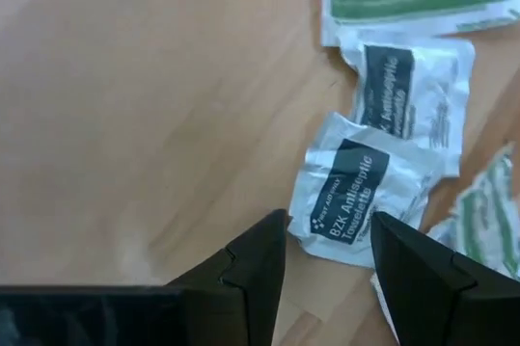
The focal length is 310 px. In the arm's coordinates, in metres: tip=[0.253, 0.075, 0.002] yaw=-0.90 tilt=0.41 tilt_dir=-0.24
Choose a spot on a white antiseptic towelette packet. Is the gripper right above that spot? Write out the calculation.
White antiseptic towelette packet: at (352, 194)
Going straight down, the gripper lands at: (331, 230)
Error right in the picture: about 0.008 m
Error up in the picture: about 0.013 m
Picture right, in the arm's axes = (cos(yaw), sin(yaw)) = (cos(-0.90), sin(-0.90)) = (0.622, -0.783)
Picture up, in the arm's axes = (-sin(yaw), cos(yaw)) = (0.783, 0.622)
Move = error right * picture right + error up * picture up = 0.008 * (0.622, -0.783) + 0.013 * (0.783, 0.622) = (0.015, 0.002) m
Goal = tip + move = (0.253, 0.075) + (0.015, 0.002) = (0.268, 0.077) m
Length of the move = sqrt(0.015^2 + 0.002^2) = 0.015 m
Lined up (within 0.02 m)? 0.015 < 0.02, so yes
